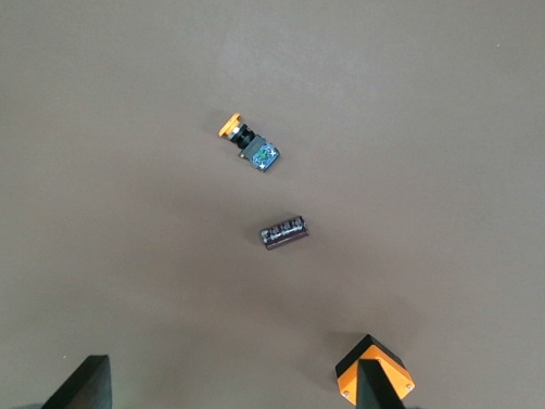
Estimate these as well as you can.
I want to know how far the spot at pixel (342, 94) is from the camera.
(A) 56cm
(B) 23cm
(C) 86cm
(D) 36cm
A
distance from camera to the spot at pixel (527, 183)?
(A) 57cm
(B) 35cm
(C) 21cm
A
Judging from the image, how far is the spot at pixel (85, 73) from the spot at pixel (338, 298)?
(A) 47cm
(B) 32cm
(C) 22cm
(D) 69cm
A
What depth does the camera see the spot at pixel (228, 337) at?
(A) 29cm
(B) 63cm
B
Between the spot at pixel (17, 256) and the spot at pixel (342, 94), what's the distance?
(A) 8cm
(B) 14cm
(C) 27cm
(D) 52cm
D
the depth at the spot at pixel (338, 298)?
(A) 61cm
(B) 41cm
A
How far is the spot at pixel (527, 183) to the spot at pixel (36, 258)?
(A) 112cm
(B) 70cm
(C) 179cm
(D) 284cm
B
